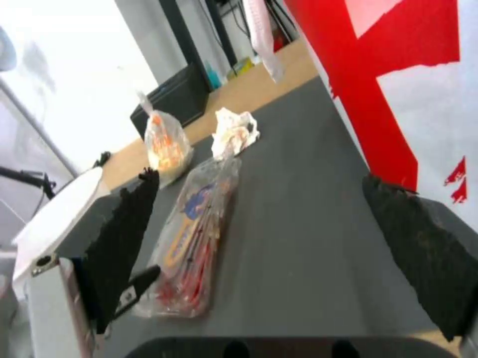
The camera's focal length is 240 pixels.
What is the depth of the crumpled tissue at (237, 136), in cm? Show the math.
Real size ≈ 8.3 cm
Opposite edges: (213, 132), (256, 140)
Size in pixels = √((256 − 213)² + (140 − 132)²) = 44 px
Distance from the camera = focal length × real size / size in pixels = 240 × 8.3 / 44 = 45.3 cm
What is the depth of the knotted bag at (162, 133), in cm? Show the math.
Real size ≈ 8.1 cm
Opposite edges: (144, 143), (180, 124)
Size in pixels = √((180 − 144)² + (143 − 124)²) = 41 px
Distance from the camera = focal length × real size / size in pixels = 240 × 8.1 / 41 = 47.4 cm
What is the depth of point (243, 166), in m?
0.43
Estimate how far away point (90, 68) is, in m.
0.86
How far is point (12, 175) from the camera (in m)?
0.81
